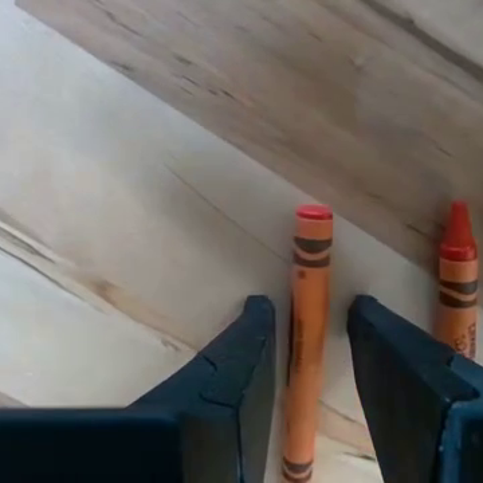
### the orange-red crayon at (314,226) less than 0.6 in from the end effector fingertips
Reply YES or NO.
NO

